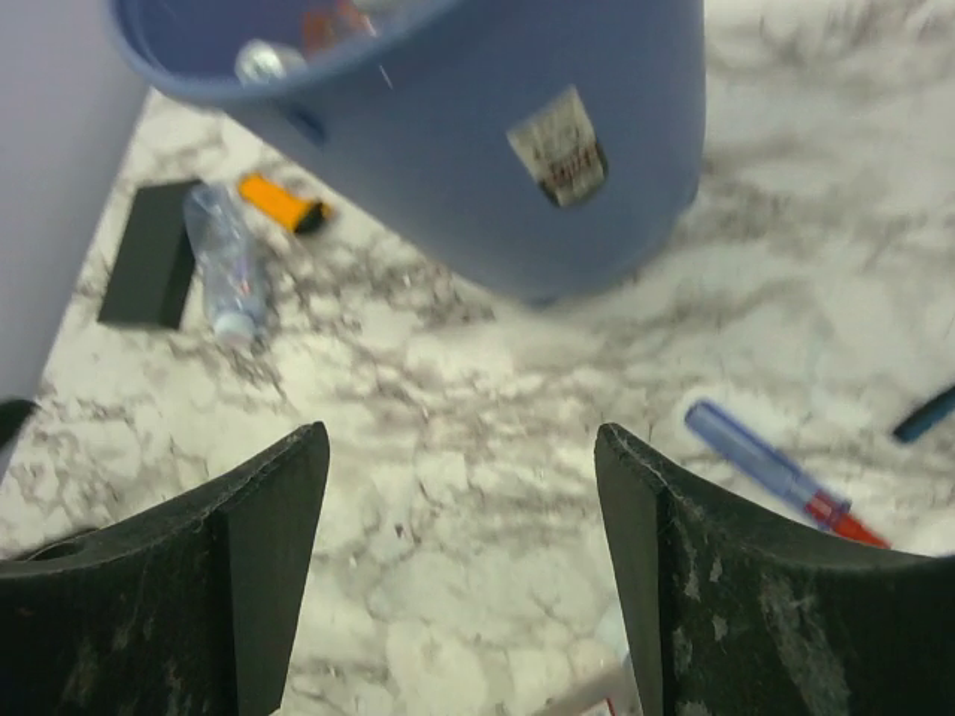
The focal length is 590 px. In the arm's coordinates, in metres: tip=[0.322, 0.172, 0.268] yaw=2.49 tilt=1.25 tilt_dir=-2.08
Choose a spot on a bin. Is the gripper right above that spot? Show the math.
Bin: at (523, 134)
Spot straight below the gripper: (637, 517)
Error right in the picture ≈ 0.008 m, after correcting for the viewing angle (in raw pixels, the point is left of the landing spot)
Error up in the picture ≈ 0.121 m
Picture right, in the arm's axes = (cos(yaw), sin(yaw)) = (cos(2.49), sin(2.49)) = (-0.795, 0.606)
Picture up, in the arm's axes = (-sin(yaw), cos(yaw)) = (-0.606, -0.795)
Move = error right × picture right + error up × picture up = 0.008 × (-0.795, 0.606) + 0.121 × (-0.606, -0.795) = (-0.080, -0.091) m
New position = tip + move = (0.322, 0.172) + (-0.080, -0.091) = (0.242, 0.081) m
Distance to move = √((-0.080)² + (-0.091)²) = 0.121 m
Lined up (within 0.02 m)? 0.121 ≥ 0.02, so no
